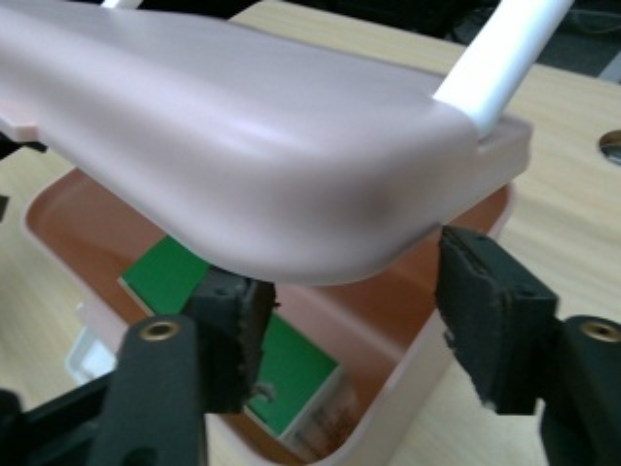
Input: Give the depth of the point at <363, 381> relative to the camera.
Options: 0.265 m | 0.399 m
Output: 0.265 m
Input: Would you say the point at <534, 261> or the point at <181, 187> is farther from the camera?
Options: the point at <181, 187> | the point at <534, 261>
Output: the point at <534, 261>
Input: how far apart the point at <532, 420> and the point at <385, 183>
Options: 0.327 m | 0.152 m | 0.104 m | 0.223 m
Output: 0.223 m
Input: Looking from the camera, how much further away is the point at <532, 420> than the point at <181, 336>?
Options: 0.264 m | 0.166 m | 0.669 m | 0.420 m
Output: 0.166 m
Input: How far does the point at <563, 418> lie from the point of view of this shot?
Options: 0.192 m | 0.068 m | 0.115 m | 0.322 m
Output: 0.068 m
